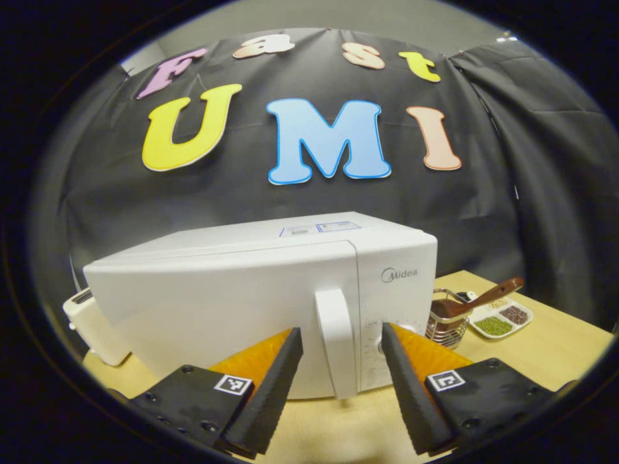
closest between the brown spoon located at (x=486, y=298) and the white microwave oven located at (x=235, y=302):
The white microwave oven
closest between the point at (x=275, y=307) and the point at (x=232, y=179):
The point at (x=275, y=307)
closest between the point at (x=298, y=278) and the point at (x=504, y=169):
The point at (x=298, y=278)
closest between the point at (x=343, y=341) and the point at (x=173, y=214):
The point at (x=343, y=341)
